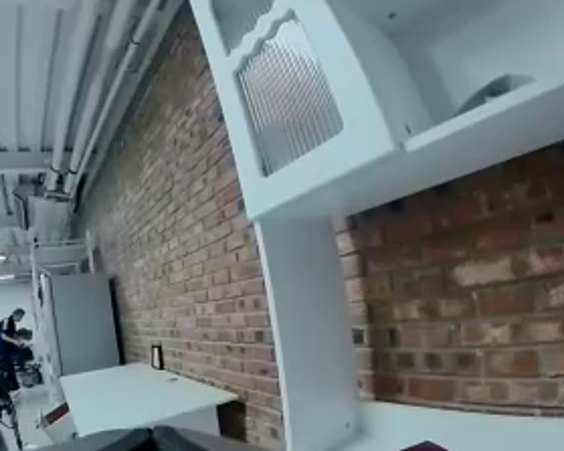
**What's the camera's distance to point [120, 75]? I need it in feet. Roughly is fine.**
The depth is 5 feet.

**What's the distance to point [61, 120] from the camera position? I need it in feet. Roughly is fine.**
It's about 6 feet away.

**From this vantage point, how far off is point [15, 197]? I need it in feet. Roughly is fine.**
8 feet.

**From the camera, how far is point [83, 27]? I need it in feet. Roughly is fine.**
I'd estimate 4 feet.

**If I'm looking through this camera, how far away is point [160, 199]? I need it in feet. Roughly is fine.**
I'd say 5 feet.

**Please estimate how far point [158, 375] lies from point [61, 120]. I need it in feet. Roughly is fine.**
Estimated: 6 feet.

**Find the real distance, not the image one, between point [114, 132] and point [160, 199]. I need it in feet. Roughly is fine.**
It comes to 3 feet.

